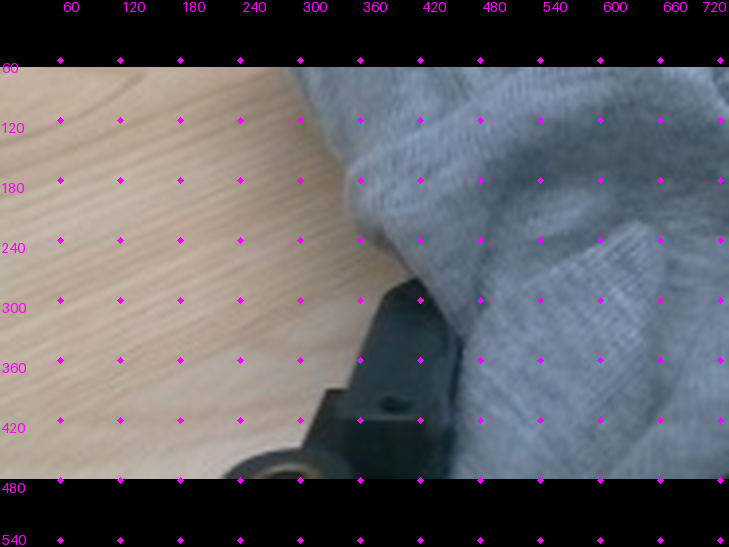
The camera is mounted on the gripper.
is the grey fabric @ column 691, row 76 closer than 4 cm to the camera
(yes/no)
no
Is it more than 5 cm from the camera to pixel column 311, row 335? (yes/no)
yes
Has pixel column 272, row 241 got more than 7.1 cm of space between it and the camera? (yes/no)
yes
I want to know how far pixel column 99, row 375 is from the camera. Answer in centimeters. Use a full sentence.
The depth of pixel column 99, row 375 is 11.8 cm.
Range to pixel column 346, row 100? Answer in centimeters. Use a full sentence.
From where the picture was taken, pixel column 346, row 100 is about 9.9 cm away.
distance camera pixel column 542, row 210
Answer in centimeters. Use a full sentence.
In this image, the depth of pixel column 542, row 210 is roughly 8.9 cm.
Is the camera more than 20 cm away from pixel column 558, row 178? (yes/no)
no
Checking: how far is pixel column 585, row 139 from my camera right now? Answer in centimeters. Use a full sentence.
The depth of pixel column 585, row 139 is 8.7 cm.
